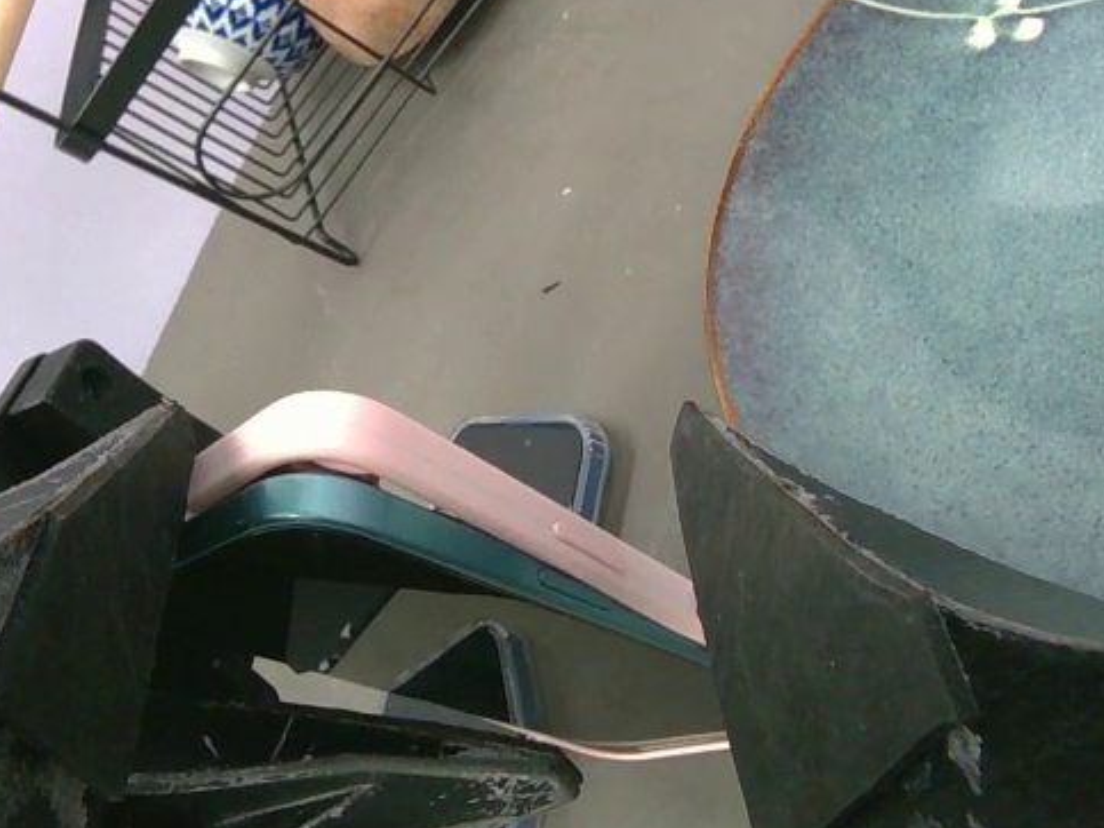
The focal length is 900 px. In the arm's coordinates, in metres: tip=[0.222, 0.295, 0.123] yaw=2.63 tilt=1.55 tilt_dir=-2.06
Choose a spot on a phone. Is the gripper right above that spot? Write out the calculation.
Phone: at (398, 534)
Where the gripper would land: (441, 431)
Offset right in the image ≈ -0.003 m
Offset up in the image ≈ -0.019 m
Image right, in the arm's axes = (cos(yaw), sin(yaw)) = (cos(2.63), sin(2.63)) = (-0.872, 0.490)
Image up, in the arm's axes = (-sin(yaw), cos(yaw)) = (-0.490, -0.872)
Move = offset right × image right + offset up × image up = -0.003 × (-0.872, 0.490) + (-0.019) × (-0.490, -0.872) = (0.012, 0.015) m
Goal = tip + move = (0.222, 0.295) + (0.012, 0.015) = (0.234, 0.310) m
Distance to move = √(0.012² + 0.015²) = 0.019 m
Lined up (within 0.02 m)? 0.019 < 0.02, so yes
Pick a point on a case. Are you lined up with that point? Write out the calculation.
Case: at (421, 451)
Where the gripper would land: (441, 431)
Offset right in the image ≈ 0.003 m
Offset up in the image ≈ -0.007 m
Image right, in the arm's axes = (cos(yaw), sin(yaw)) = (cos(2.63), sin(2.63)) = (-0.872, 0.490)
Image up, in the arm's axes = (-sin(yaw), cos(yaw)) = (-0.490, -0.872)
Move = offset right × image right + offset up × image up = 0.003 × (-0.872, 0.490) + (-0.007) × (-0.490, -0.872) = (0.001, 0.008) m
Goal = tip + move = (0.222, 0.295) + (0.001, 0.008) = (0.223, 0.303) m
Distance to move = √(0.001² + 0.008²) = 0.008 m
Lined up (within 0.02 m)? 0.008 < 0.02, so yes
